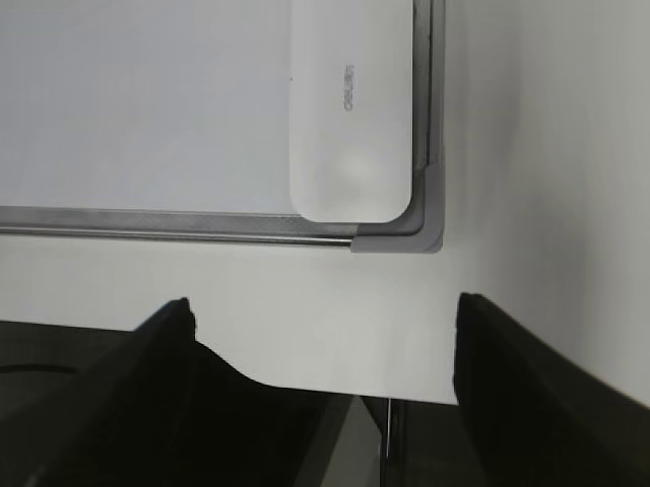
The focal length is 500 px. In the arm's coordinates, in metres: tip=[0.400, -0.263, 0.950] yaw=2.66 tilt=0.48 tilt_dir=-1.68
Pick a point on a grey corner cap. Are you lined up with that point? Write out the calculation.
Grey corner cap: at (427, 217)
Spot straight below the gripper: (371, 272)
Offset right in the picture ≈ 0.032 m
Offset up in the picture ≈ 0.031 m
Picture right, in the arm's axes = (cos(yaw), sin(yaw)) = (cos(2.66), sin(2.66)) = (-0.886, 0.463)
Picture up, in the arm's axes = (-sin(yaw), cos(yaw)) = (-0.463, -0.886)
Move = offset right · picture right + offset up · picture up = 0.032 · (-0.886, 0.463) + 0.031 · (-0.463, -0.886) = (-0.043, -0.013) m
New position = tip + move = (0.400, -0.263) + (-0.043, -0.013) = (0.357, -0.276) m
Distance to move = √((-0.043)² + (-0.013)²) = 0.045 m
Lined up (within 0.02 m)? 0.045 ≥ 0.02, so no
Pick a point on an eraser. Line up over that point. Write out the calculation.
Eraser: at (350, 113)
Spot straight below the gripper: (371, 272)
Offset right in the picture ≈ -0.010 m
Offset up in the picture ≈ 0.090 m
Picture right, in the arm's axes = (cos(yaw), sin(yaw)) = (cos(2.66), sin(2.66)) = (-0.886, 0.463)
Picture up, in the arm's axes = (-sin(yaw), cos(yaw)) = (-0.463, -0.886)
Move = offset right · picture right + offset up · picture up = -0.010 · (-0.886, 0.463) + 0.090 · (-0.463, -0.886) = (-0.033, -0.084) m
New position = tip + move = (0.400, -0.263) + (-0.033, -0.084) = (0.367, -0.347) m
Distance to move = √((-0.033)² + (-0.084)²) = 0.090 m
Lined up already (within 0.02 m)? 0.090 ≥ 0.02, so no
